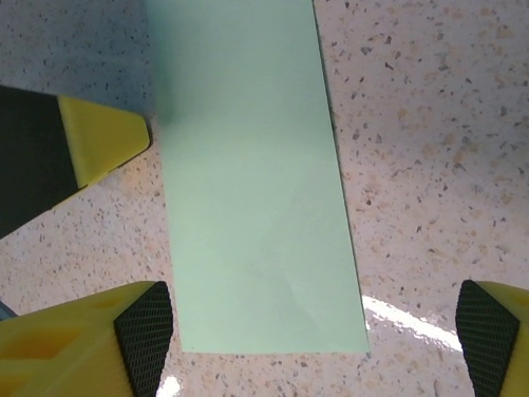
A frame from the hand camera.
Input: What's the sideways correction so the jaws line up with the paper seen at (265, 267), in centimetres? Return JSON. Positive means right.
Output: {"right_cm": -2.2}
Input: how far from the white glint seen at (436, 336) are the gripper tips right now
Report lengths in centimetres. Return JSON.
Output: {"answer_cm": 8.6}
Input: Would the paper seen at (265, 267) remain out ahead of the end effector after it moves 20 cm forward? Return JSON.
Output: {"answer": false}
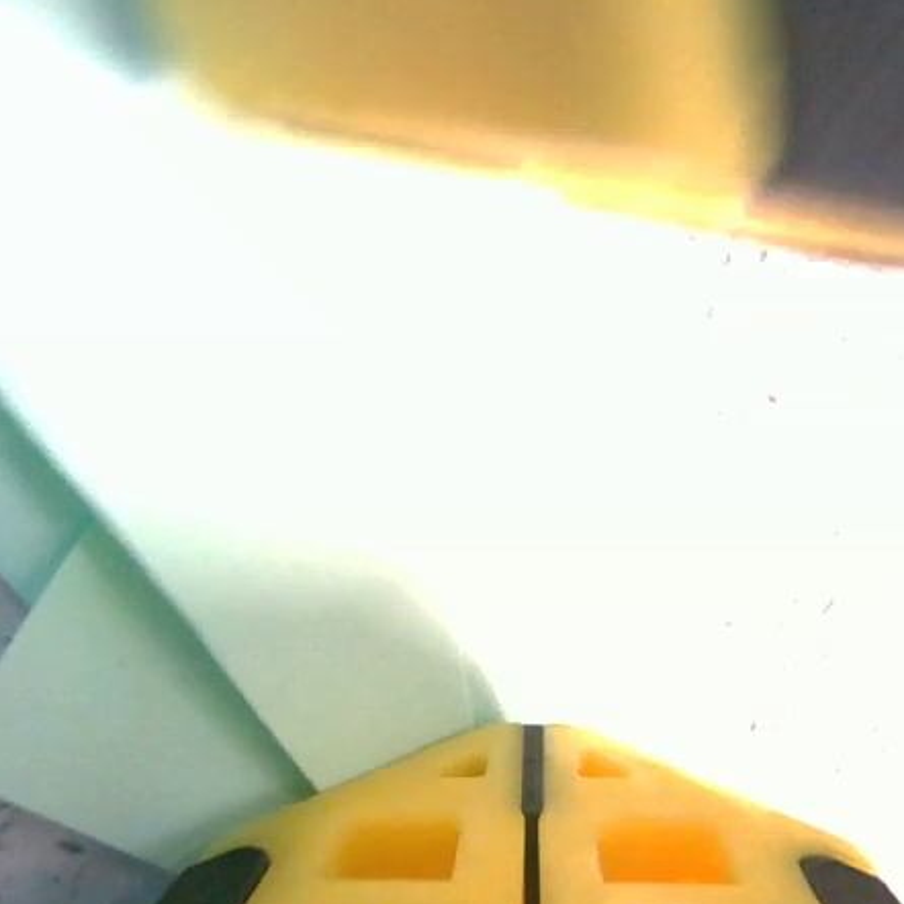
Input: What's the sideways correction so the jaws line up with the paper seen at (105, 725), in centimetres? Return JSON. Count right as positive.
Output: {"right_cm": -3.5}
